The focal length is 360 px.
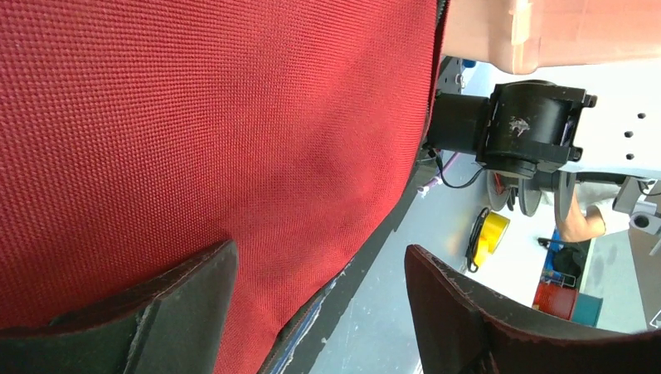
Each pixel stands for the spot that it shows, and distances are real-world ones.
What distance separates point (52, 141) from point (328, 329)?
301 millimetres

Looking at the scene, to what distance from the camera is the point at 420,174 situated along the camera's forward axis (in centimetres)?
43.5

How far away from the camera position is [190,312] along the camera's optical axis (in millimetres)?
102

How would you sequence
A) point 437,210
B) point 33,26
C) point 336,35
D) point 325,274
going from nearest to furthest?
1. point 33,26
2. point 336,35
3. point 325,274
4. point 437,210

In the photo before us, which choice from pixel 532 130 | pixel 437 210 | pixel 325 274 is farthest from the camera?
pixel 437 210

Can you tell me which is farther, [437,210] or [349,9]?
[437,210]

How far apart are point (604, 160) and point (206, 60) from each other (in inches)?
13.01

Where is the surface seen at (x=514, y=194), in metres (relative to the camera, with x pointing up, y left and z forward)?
(-0.018, -0.444, 0.848)

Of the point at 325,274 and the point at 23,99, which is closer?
the point at 23,99

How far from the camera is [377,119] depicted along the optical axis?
15.7cm

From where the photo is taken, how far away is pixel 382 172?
0.563 feet

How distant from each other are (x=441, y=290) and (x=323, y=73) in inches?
3.40

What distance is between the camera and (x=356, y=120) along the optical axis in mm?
153

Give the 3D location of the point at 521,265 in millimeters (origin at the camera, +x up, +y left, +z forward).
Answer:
(-548, -1328, 2443)

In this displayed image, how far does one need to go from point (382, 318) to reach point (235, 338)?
1.077 ft

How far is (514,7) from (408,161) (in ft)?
0.420

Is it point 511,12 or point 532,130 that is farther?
point 532,130

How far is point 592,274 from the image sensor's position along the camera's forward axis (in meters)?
2.502

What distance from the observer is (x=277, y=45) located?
11.7cm

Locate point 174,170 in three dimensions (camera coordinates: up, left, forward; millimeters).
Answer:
(5, 46, 107)

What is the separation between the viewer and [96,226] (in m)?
0.095

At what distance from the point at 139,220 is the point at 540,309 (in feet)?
9.128

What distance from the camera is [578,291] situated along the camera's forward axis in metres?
2.381
